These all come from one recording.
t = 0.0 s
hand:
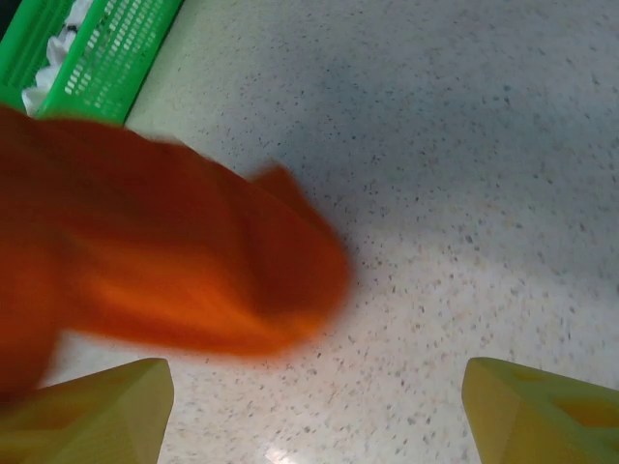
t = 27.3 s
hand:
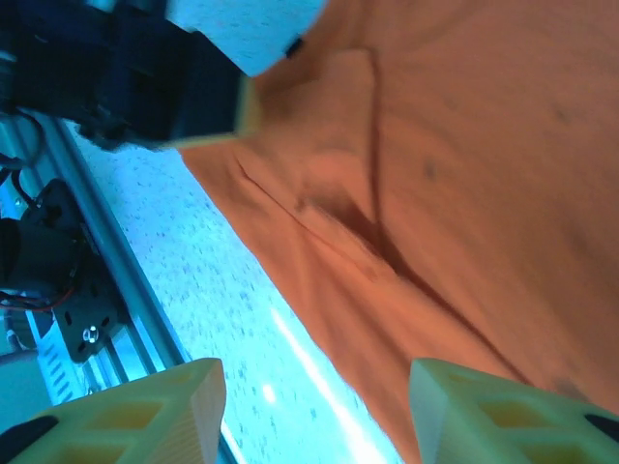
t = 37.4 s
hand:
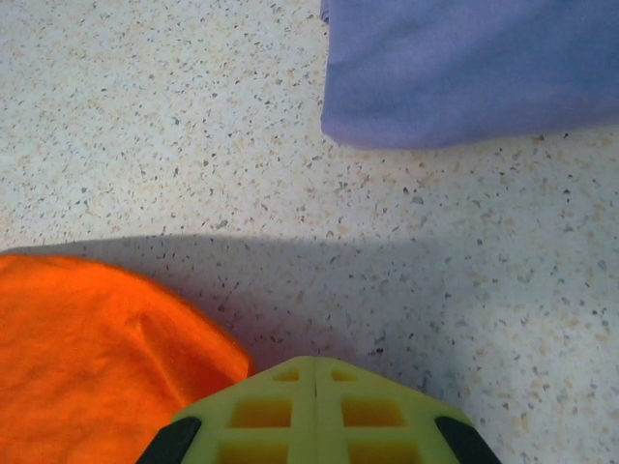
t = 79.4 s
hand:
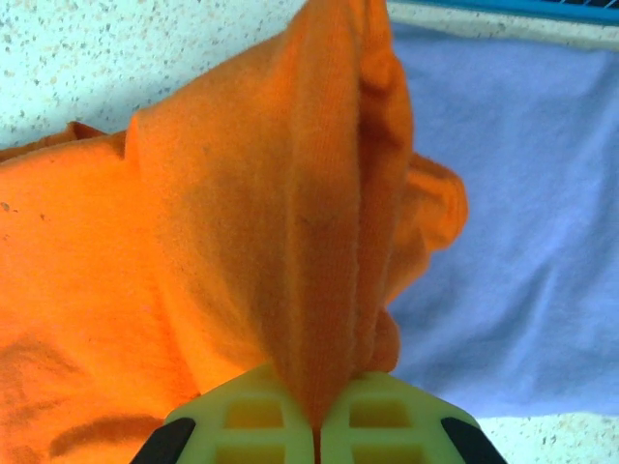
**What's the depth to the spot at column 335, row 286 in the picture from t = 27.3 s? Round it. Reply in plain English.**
The spot at column 335, row 286 in the picture from t = 27.3 s appears at a camera distance of 10 inches.

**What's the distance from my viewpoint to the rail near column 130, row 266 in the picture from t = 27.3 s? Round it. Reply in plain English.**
The z-distance from the camera to the rail near column 130, row 266 in the picture from t = 27.3 s is 14 inches.

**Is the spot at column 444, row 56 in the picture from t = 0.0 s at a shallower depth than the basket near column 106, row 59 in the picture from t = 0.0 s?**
yes

